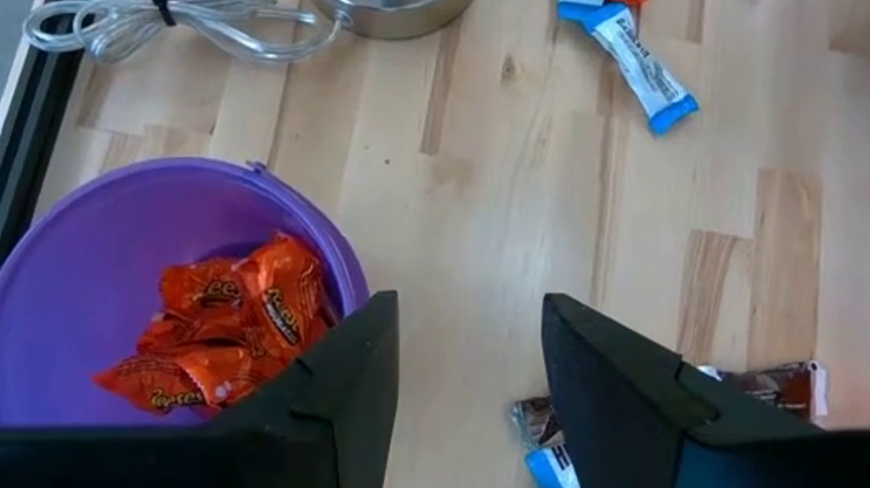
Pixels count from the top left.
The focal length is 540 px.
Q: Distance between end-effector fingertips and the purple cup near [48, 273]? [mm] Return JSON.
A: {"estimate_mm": 204}
